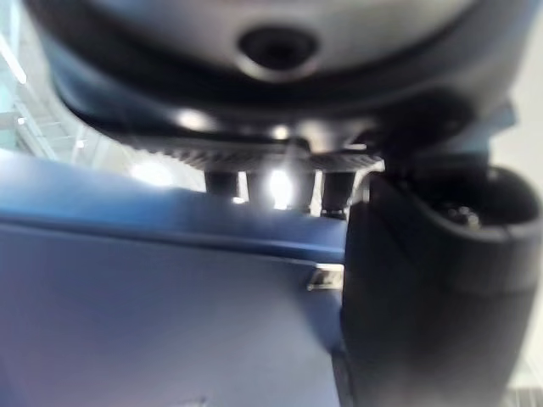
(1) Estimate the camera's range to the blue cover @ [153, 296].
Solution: 0.07 m
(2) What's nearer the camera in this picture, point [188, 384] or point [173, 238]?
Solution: point [173, 238]
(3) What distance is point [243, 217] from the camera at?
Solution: 0.07 m
